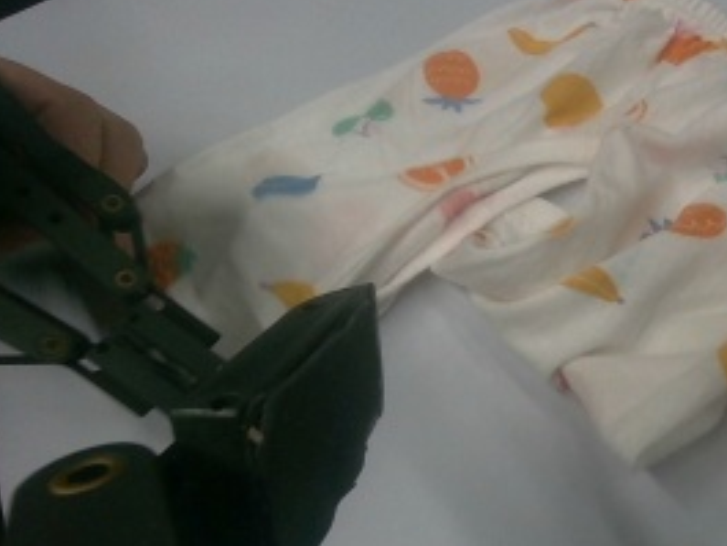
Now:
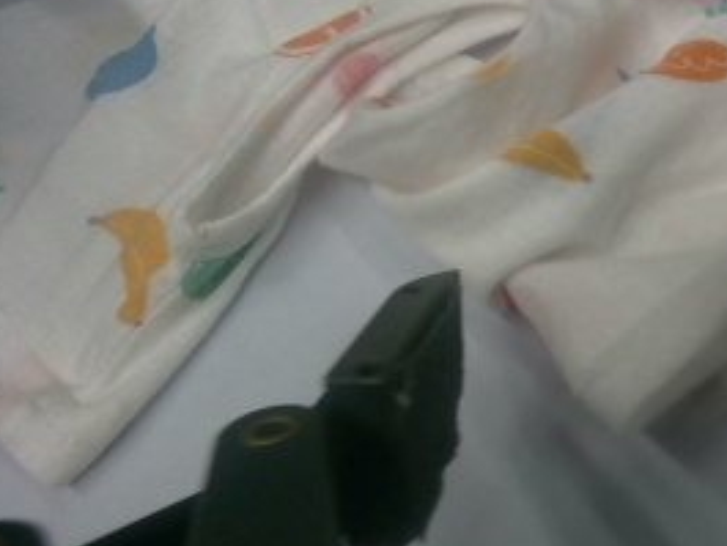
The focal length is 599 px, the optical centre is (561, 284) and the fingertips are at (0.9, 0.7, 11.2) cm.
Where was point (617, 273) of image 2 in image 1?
[637, 365]
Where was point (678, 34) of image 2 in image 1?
[693, 195]
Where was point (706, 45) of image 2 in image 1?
[708, 210]
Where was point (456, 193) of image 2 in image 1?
[532, 305]
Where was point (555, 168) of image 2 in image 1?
[599, 293]
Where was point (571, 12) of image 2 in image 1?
[616, 185]
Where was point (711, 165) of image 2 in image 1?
[709, 293]
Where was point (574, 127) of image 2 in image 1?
[614, 266]
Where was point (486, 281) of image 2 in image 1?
[549, 366]
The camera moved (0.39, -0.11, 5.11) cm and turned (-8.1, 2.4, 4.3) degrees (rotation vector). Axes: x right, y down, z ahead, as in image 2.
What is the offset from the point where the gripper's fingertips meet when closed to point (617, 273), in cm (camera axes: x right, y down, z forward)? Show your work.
Same point in image 1: (637, 365)
Lens distortion: small
With the camera's turn undone = (637, 365) rotated by (8.1, -2.4, -4.3) degrees = (614, 275)
Shift in x = 614 − 617 = -3 px, too small to triangulate
Estimated depth ≈ 9.6 cm
Right of the camera = (x − centre x) × depth / focal length = (617 − 561) × 9.6 / 599 = 0.9 cm
Down from the camera = (y − centre y) × depth / focal length = (273 − 284) × 9.6 / 599 = -0.2 cm
From the fingertips = (right, down, depth) − fingertips = (0.9, -0.2, 9.6) − (0.9, 0.7, 11.2) = (0.0, -0.9, -1.6) cm
Would the fingertips close on that exact spot? maybe
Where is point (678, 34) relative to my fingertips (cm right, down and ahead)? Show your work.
Same point in image 1: (693, 195)
Lens distortion: small
With the camera's turn undone = (693, 195) rotated by (8.1, -2.4, -4.3) degrees = (660, 98)
Shift in y = 98 − 34 = 64 px
Pixels from centre = 98 − 284 = -186 px
Depth = (focal length × move down − pixels from centre × move ahead) / shift = (599 × (-0.11) − (-186) × 5.11) / 64 = (-65.89 − (-950.46)) / 64 = 884.57 / 64 = 13.8 cm
Right of the camera = (x − centre x) × depth / focal length = (678 − 561) × 13.8 / 599 = 2.7 cm
Down from the camera = (y − centre y) × depth / focal length = (34 − 284) × 13.8 / 599 = -5.8 cm
From the fingertips = (right, down, depth) − fingertips = (2.7, -5.8, 13.8) − (0.9, 0.7, 11.2) = (1.8, -6.5, 2.6) cm
Would the fingertips close on that exact spot? no
